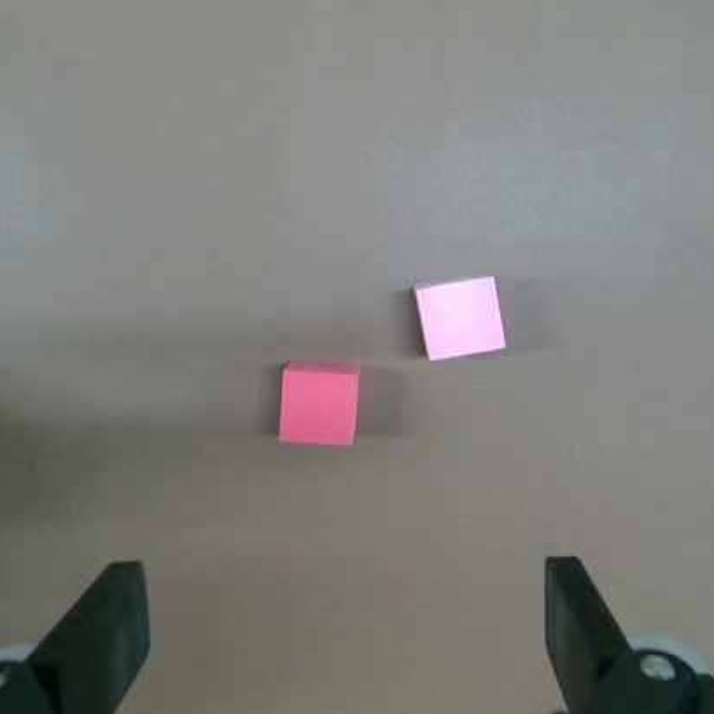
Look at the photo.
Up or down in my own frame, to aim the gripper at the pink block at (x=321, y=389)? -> down
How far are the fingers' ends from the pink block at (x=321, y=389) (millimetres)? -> 390 mm
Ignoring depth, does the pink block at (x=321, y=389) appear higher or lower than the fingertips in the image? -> higher
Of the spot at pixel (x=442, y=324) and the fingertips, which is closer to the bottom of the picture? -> the fingertips
